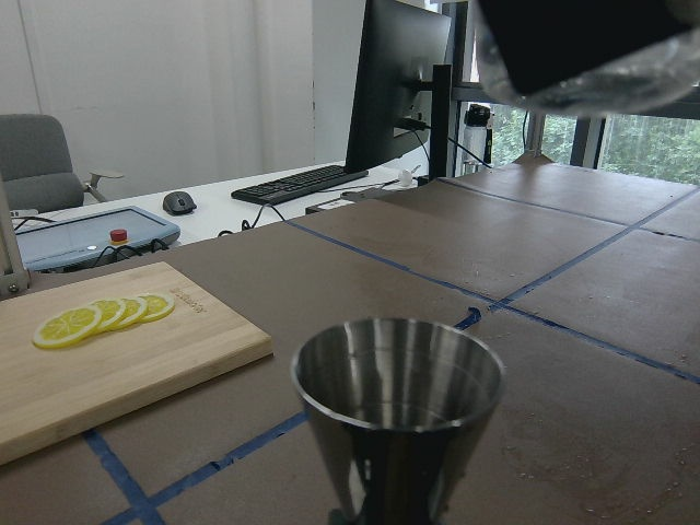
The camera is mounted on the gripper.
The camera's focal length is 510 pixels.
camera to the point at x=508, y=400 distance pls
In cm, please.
~40.5 cm.
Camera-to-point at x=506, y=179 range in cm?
~112.0 cm.
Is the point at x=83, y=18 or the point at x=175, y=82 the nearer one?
The point at x=83, y=18.
